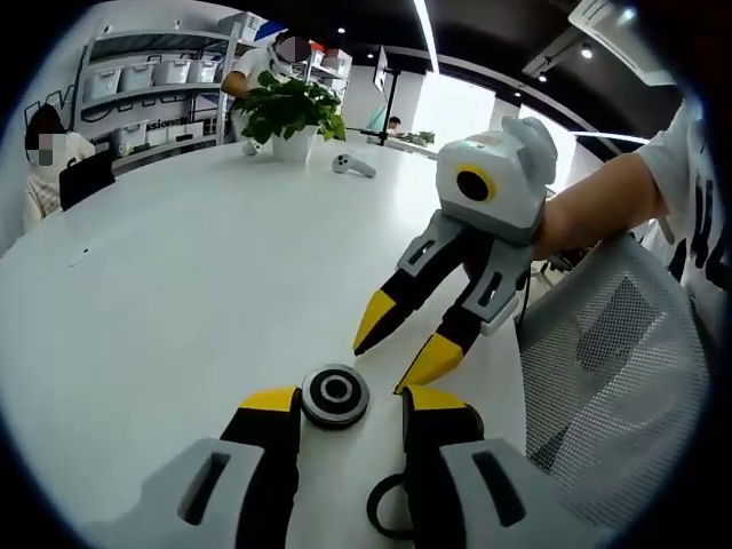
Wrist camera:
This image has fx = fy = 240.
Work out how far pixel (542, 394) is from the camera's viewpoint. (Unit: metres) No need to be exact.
I'd say 0.17 metres.

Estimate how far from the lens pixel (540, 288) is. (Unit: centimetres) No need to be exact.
Around 186 centimetres.

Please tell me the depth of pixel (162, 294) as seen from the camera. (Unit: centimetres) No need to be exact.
Roughly 18 centimetres.

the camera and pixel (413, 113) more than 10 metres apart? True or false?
False

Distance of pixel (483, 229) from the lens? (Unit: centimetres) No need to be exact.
Estimated at 16 centimetres.

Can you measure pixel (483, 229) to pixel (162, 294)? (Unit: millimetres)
My estimate is 289 millimetres.

